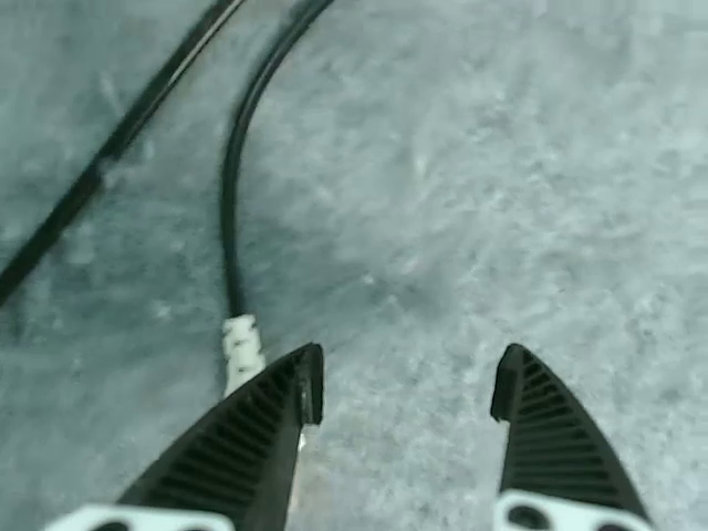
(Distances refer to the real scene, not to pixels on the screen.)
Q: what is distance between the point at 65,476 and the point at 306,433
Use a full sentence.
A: The actual distance between the point at 65,476 and the point at 306,433 is close to 70 mm.
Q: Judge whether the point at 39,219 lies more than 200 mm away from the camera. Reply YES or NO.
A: NO.
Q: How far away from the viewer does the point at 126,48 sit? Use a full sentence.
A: The picture puts the point at 126,48 at a depth of 143 mm.
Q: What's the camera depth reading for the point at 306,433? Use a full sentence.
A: The distance from the camera to the point at 306,433 is 145 mm.
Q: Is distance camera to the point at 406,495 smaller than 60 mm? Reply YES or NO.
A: NO.
